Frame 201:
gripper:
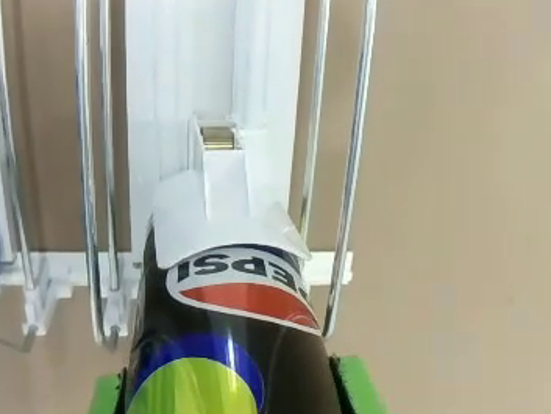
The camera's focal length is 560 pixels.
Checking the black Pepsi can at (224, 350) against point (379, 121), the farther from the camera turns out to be point (379, 121).
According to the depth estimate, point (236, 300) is 13.6 cm from the camera.
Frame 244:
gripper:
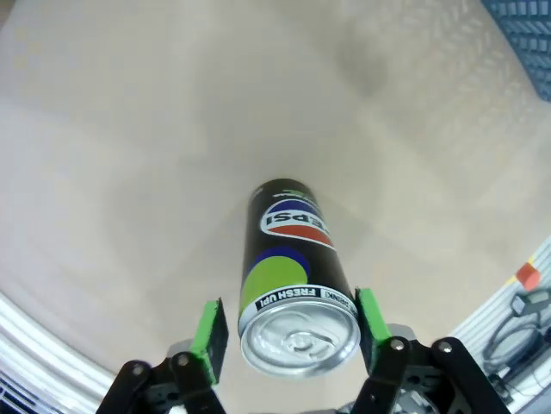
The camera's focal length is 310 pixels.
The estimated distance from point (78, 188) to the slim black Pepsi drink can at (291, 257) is 20.9 cm.
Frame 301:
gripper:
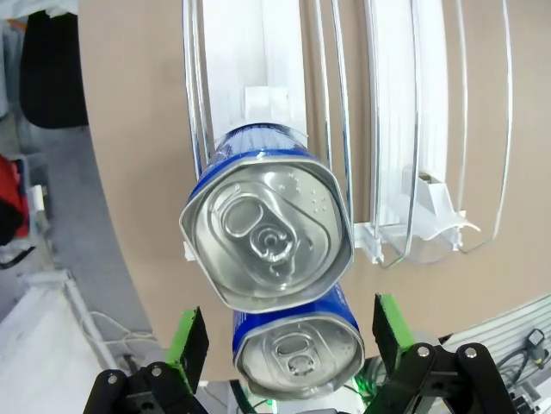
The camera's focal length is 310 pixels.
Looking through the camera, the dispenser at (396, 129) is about 21.7 cm away.
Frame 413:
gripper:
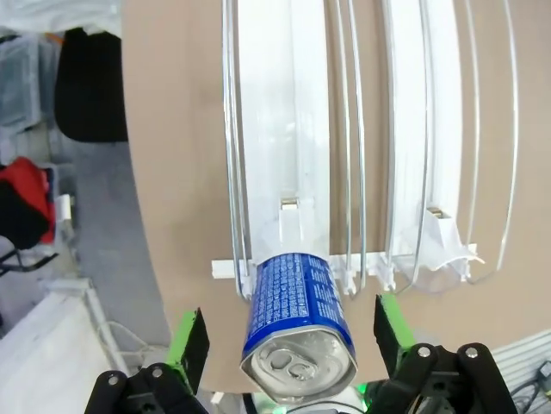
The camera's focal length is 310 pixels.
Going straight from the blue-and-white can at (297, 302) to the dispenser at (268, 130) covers 14.0 cm.
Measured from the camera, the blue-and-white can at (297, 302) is 13.8 cm away.
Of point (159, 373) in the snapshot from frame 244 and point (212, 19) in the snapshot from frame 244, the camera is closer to point (159, 373) in the snapshot from frame 244.
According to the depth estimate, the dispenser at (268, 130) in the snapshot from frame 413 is 22.8 cm from the camera.
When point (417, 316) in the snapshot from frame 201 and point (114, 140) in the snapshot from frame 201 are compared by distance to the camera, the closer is point (114, 140) in the snapshot from frame 201.
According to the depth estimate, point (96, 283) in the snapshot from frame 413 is 129.3 cm from the camera.
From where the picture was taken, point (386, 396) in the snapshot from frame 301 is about 8.0 cm away.
